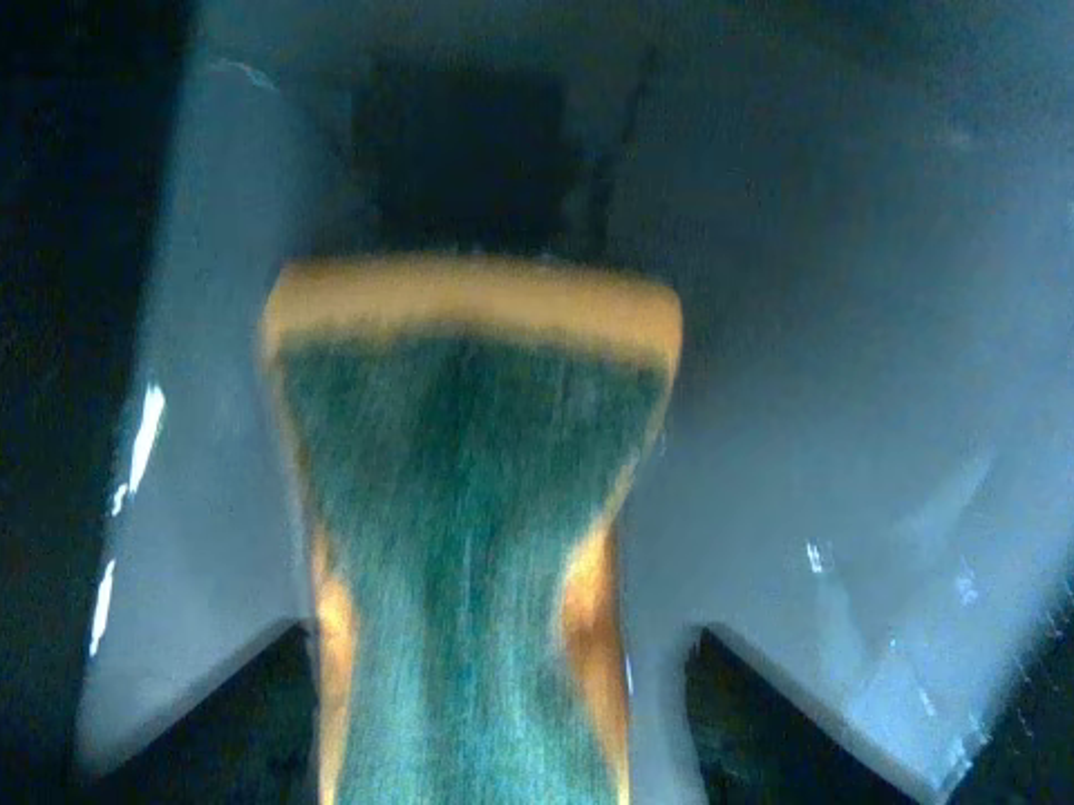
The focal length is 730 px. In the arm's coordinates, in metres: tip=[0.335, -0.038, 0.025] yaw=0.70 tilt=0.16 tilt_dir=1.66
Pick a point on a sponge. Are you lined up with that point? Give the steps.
Sponge: at (473, 372)
Going straight down, the gripper lands at: (492, 649)
Offset right in the image: about -0.003 m
Offset up in the image: about 0.039 m
Image right, in the arm's axes = (cos(yaw), sin(yaw)) = (cos(0.70), sin(0.70)) = (0.765, 0.644)
Image up, in the arm's axes = (-sin(yaw), cos(yaw)) = (-0.644, 0.765)
Move = offset right * image right + offset up * image up = -0.003 * (0.765, 0.644) + 0.039 * (-0.644, 0.765) = (-0.027, 0.028) m
New position = tip + move = (0.335, -0.038) + (-0.027, 0.028) = (0.308, -0.010) m
Length of the move = sqrt((-0.027)^2 + 0.028^2) = 0.039 m
Lined up (within 0.02 m)? 0.039 >= 0.02, so no
